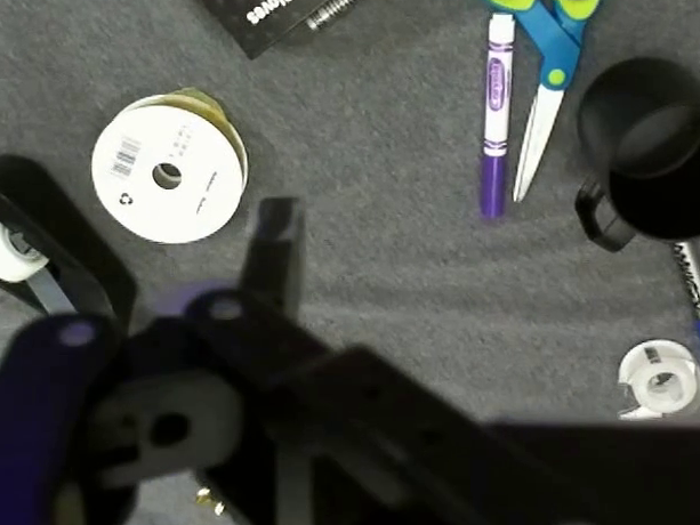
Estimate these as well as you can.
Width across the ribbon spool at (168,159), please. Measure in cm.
A grasp on the ribbon spool at (168,159) requires a jaw opening of about 10.6 centimeters.
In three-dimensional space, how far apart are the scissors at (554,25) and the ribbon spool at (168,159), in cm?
The distance separating the scissors at (554,25) and the ribbon spool at (168,159) is roughly 26.2 centimeters.
